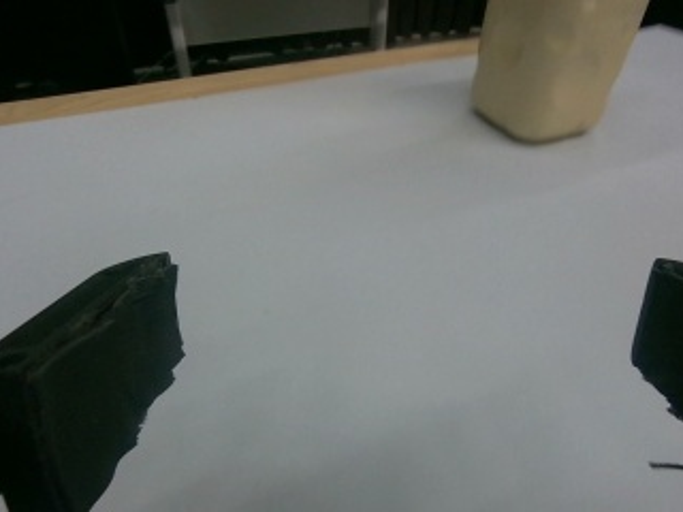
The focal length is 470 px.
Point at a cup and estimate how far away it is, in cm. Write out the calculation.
Position in the image: (553, 67)
Edges: (477, 71), (620, 71)
Size in the image = 620 − 477 = 143 px
True size ≈ 9.9 cm
Depth = focal length × true size ÷ size in the image = 470 × 9.9 ÷ 143 = 32.5 cm
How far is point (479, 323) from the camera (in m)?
0.215
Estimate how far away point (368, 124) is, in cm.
35.8
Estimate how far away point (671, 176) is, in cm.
32.3
